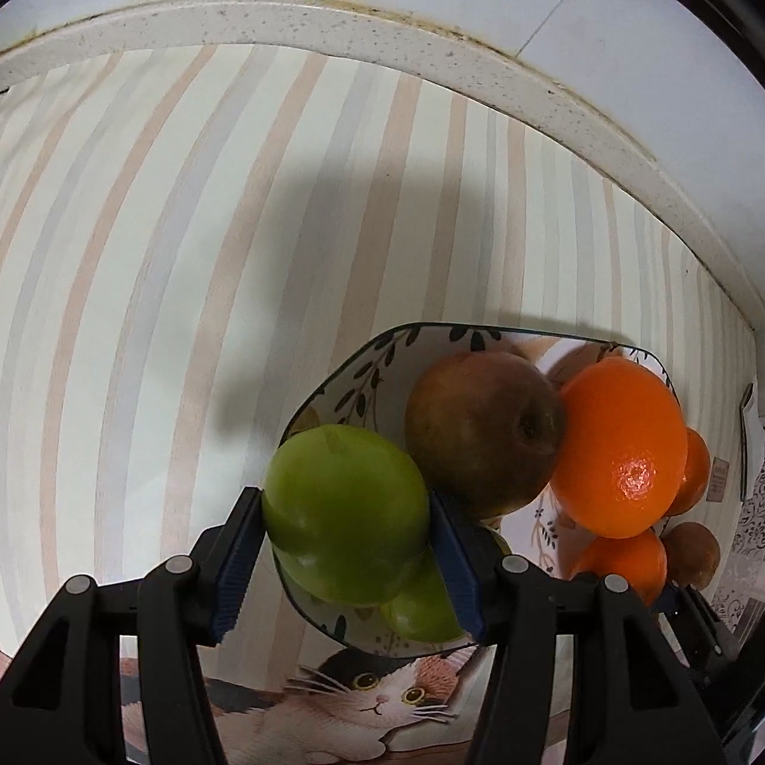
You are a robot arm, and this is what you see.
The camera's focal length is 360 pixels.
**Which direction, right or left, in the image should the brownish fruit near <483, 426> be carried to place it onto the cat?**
left

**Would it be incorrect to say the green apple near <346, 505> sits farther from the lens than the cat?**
yes

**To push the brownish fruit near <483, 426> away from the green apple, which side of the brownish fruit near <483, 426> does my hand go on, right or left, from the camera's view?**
left

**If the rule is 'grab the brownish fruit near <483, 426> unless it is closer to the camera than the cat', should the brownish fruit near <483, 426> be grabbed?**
no

